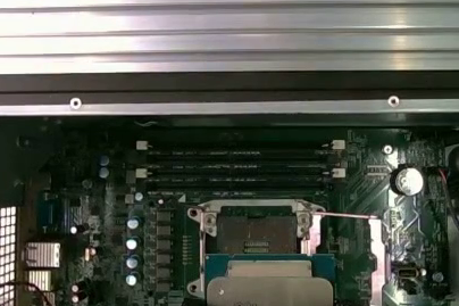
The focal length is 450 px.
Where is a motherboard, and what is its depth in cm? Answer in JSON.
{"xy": [141, 203], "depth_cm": 33.9}
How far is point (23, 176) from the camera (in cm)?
27.6
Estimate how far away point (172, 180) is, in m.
0.34
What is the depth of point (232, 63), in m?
0.37
